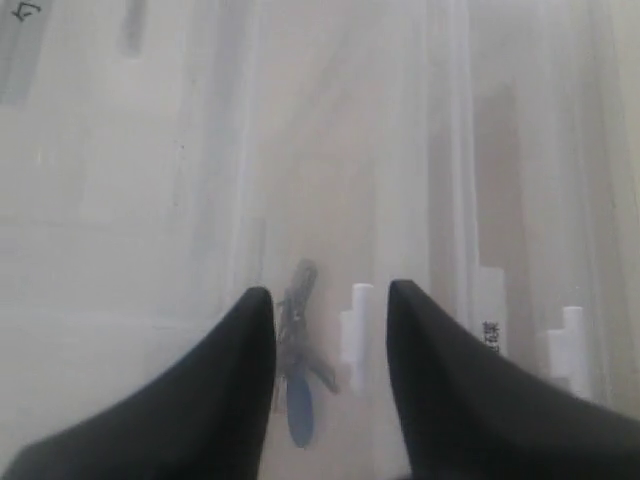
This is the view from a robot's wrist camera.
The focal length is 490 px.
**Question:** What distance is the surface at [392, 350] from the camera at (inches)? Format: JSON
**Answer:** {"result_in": 4.1}

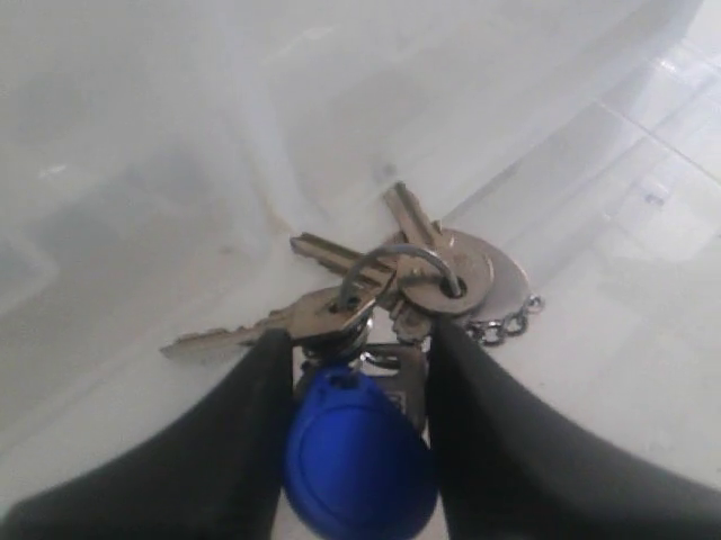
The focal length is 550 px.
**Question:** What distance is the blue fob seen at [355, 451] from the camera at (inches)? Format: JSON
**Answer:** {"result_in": 4.2}

